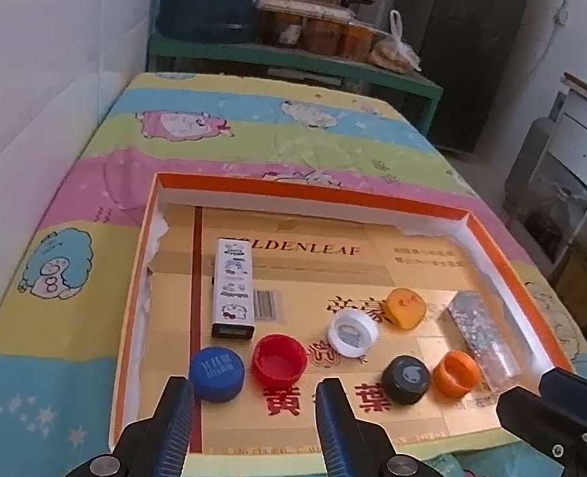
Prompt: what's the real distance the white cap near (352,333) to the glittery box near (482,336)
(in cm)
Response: Best guess: 10.2 cm.

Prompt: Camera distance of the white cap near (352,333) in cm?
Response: I'd estimate 25.3 cm.

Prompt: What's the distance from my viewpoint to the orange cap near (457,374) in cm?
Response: About 24.7 cm from the camera.

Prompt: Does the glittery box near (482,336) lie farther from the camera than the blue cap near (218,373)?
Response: Yep.

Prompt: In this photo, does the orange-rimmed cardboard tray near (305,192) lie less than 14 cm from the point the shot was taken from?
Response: Nope.

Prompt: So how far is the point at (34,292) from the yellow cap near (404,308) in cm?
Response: Around 25.5 cm.

